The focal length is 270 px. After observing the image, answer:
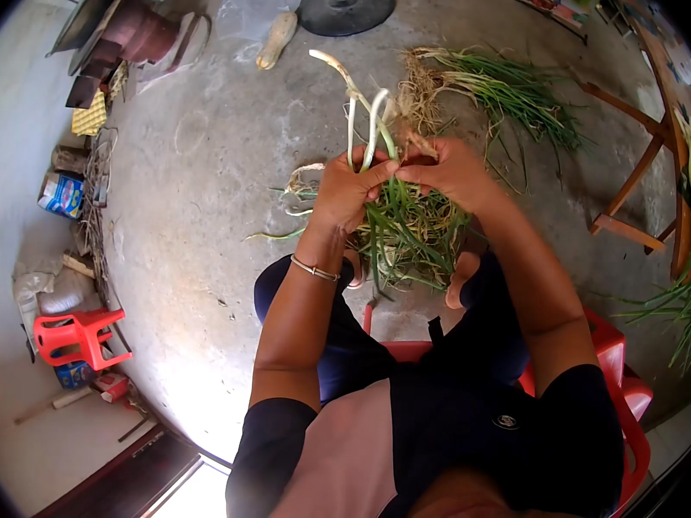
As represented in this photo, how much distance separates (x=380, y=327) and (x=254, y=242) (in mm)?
529

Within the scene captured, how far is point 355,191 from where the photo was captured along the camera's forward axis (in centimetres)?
28.7

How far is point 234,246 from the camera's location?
0.942m

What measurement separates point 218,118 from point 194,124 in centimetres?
14.7

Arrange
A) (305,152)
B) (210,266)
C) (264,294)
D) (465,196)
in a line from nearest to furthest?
(465,196), (264,294), (305,152), (210,266)

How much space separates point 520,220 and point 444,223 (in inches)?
19.88

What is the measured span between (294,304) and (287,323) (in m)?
0.026

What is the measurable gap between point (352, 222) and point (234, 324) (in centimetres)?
87.3

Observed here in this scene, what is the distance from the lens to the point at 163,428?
4.375 ft

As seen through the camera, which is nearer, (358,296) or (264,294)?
(264,294)

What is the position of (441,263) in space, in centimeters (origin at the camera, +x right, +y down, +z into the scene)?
(29.5, 1.5, 78.3)

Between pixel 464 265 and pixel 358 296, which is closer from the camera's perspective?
pixel 464 265

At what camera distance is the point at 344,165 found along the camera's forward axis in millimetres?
301

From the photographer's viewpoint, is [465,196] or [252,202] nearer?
[465,196]

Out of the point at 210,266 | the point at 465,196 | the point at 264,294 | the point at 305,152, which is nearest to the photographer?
the point at 465,196

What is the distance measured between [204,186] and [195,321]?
23.66 inches

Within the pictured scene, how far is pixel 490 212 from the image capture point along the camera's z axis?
10.01 inches

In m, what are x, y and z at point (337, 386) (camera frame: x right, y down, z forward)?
(-0.012, 0.218, 0.419)

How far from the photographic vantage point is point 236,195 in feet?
2.975

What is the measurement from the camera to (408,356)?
564 mm

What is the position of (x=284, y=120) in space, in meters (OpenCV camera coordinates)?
(-0.214, -0.493, 0.833)

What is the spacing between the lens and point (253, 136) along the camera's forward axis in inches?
33.80

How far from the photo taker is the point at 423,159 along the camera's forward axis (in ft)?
1.007
